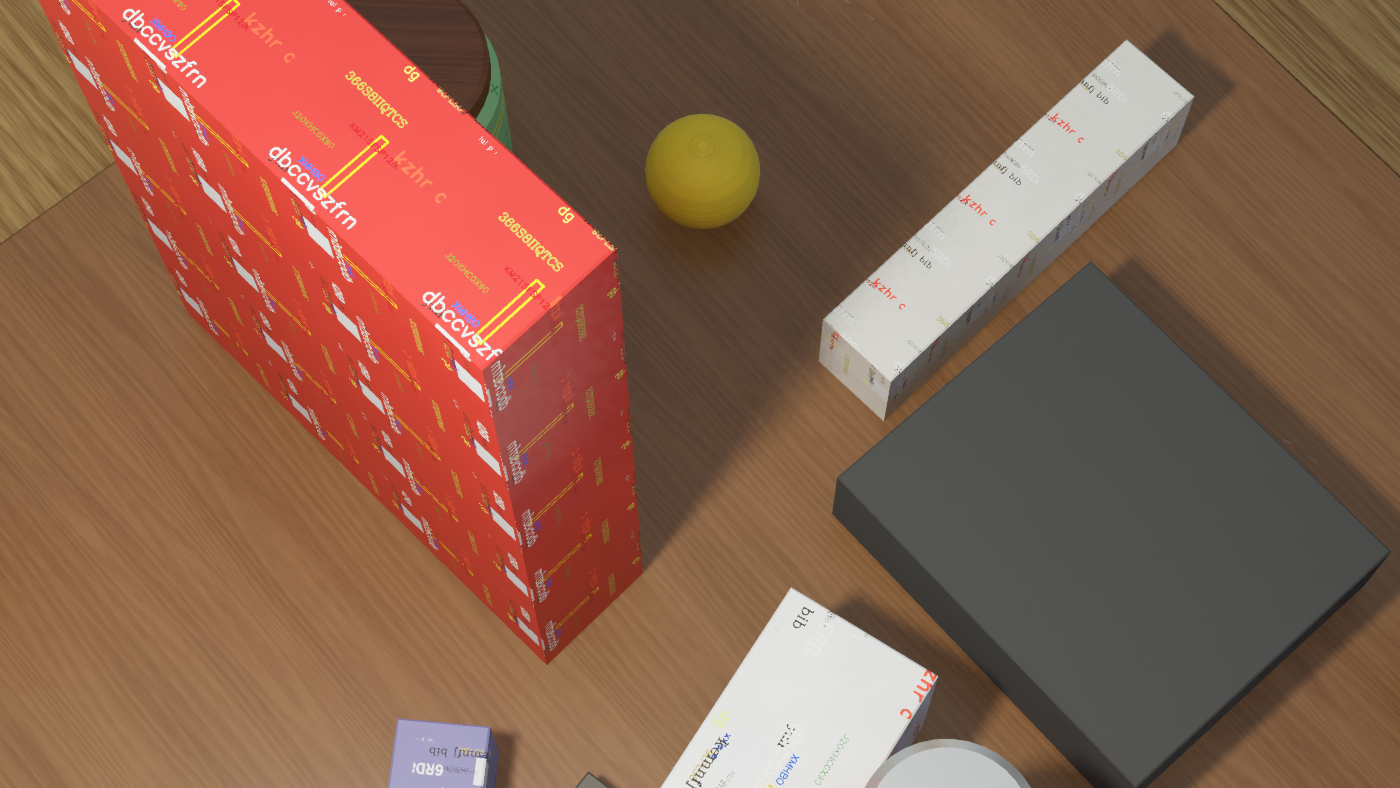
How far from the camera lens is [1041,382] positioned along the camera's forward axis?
103.8 centimetres

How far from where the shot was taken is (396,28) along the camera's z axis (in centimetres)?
103.6

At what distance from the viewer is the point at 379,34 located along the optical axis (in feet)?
2.579

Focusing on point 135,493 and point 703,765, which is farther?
point 135,493

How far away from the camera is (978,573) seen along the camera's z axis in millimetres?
1009

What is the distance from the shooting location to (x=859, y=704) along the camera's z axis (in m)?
0.958

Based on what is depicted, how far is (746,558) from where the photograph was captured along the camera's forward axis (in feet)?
3.479

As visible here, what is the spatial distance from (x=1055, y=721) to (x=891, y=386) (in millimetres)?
149

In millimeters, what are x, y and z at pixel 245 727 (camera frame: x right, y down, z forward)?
(-181, 133, 1035)

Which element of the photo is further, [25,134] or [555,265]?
[25,134]

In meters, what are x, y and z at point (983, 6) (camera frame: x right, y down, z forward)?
(0.126, -0.172, 1.154)

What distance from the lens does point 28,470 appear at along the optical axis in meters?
1.075

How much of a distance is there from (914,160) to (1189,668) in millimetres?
262

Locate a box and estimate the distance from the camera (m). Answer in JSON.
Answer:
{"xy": [384, 283], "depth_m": 0.763}

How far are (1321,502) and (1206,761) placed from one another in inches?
4.42

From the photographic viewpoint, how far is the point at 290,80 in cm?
78.0

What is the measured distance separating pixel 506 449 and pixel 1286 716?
0.386 meters
